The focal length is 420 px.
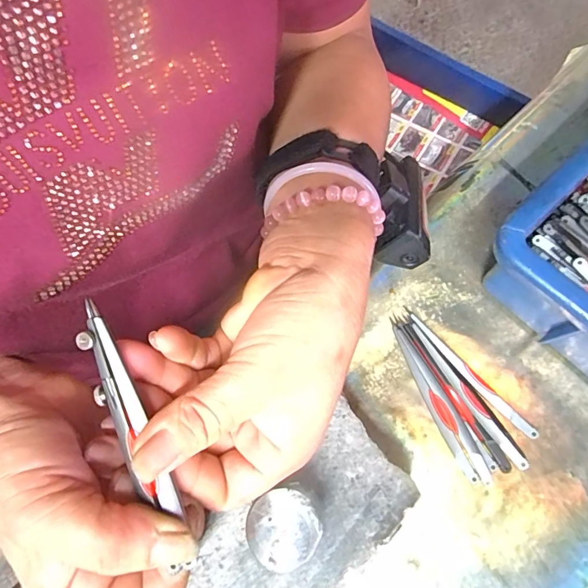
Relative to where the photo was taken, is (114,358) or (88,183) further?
(88,183)

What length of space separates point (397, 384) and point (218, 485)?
0.139 meters

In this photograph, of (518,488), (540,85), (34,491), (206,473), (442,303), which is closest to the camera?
(34,491)

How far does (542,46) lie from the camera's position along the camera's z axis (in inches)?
40.82

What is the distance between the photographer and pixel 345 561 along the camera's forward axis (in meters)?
0.205

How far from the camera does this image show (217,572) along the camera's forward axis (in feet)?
0.672

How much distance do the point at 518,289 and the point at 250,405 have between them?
0.199m

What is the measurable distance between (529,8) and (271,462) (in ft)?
4.606

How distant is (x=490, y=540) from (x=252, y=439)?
6.44 inches

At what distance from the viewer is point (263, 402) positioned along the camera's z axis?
0.159 m

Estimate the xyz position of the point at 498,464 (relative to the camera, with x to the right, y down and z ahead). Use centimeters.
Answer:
(12.2, 10.2, 24.9)

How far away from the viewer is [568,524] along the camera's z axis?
23.9cm

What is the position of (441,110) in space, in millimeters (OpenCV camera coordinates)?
(236, -296, 669)

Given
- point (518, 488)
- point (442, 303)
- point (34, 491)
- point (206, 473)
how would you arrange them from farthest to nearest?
point (442, 303) > point (518, 488) > point (206, 473) > point (34, 491)

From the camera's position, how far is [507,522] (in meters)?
0.240

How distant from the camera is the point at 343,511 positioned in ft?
0.696

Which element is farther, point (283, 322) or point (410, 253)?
point (410, 253)

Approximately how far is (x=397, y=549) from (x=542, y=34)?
1.284m

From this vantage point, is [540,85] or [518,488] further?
[540,85]

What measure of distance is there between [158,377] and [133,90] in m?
0.120

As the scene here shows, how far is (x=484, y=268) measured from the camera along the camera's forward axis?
29.2 cm

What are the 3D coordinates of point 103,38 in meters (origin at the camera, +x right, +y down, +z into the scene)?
(-0.073, -0.098, 0.159)

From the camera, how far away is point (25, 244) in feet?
0.579
